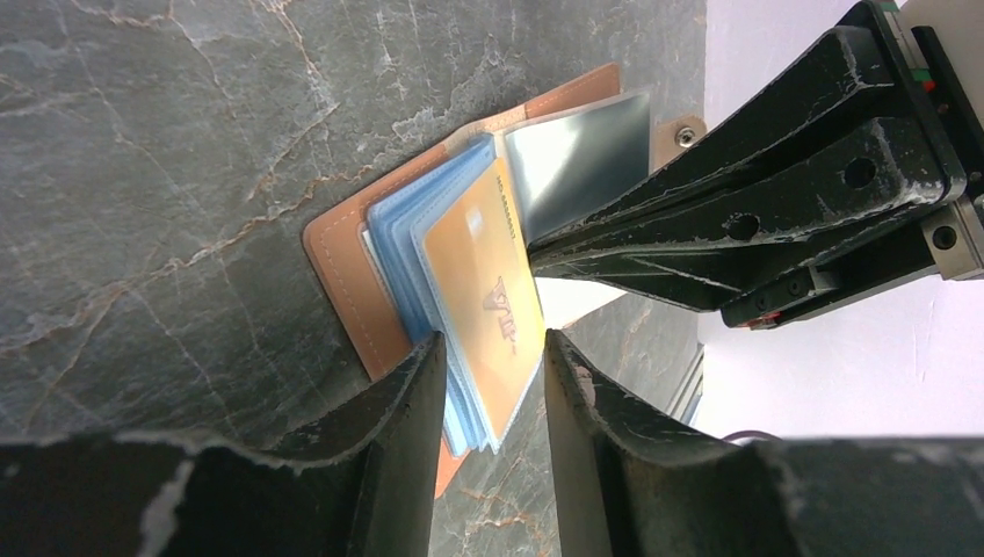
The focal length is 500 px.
Gripper stays still; the brown wallet near (346, 269) moves. Left or right in the image to align? Answer: right
Is the gripper's aim off from the pale yellow card near (472, 243) by more than 1.4 in? (Y/N) Answer: N
